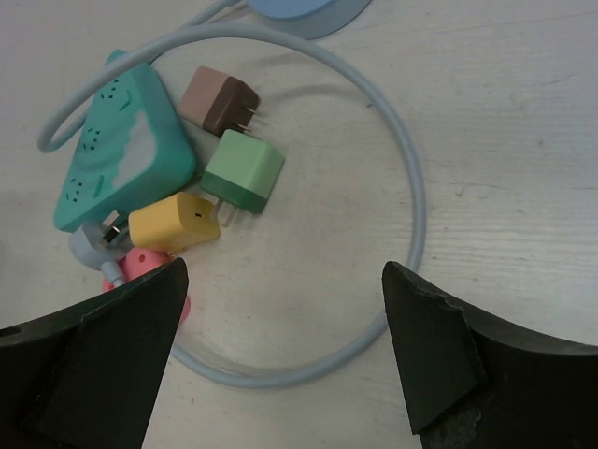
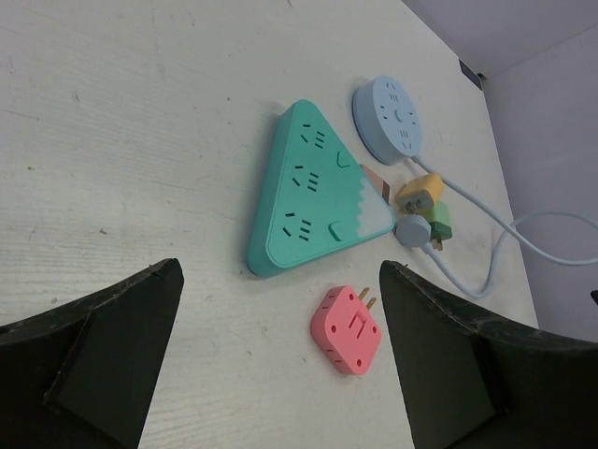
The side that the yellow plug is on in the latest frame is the right.
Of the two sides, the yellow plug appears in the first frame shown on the left.
